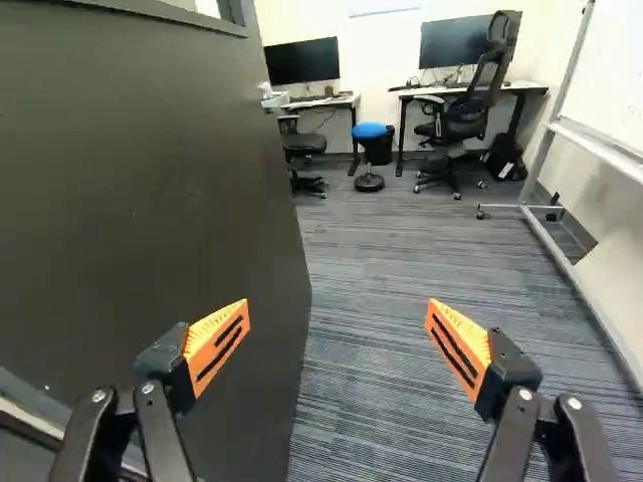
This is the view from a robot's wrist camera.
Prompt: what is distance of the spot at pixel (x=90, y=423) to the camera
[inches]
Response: 3.5 in

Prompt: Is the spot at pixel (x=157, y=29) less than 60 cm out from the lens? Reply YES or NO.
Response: YES

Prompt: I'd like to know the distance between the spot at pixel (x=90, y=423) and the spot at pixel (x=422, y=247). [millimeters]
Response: 1710 mm

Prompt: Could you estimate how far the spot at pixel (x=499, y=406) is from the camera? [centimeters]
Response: 10.4 cm

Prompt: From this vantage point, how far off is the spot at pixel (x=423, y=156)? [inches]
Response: 115.5 in

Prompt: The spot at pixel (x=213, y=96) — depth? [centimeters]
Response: 41.2 cm

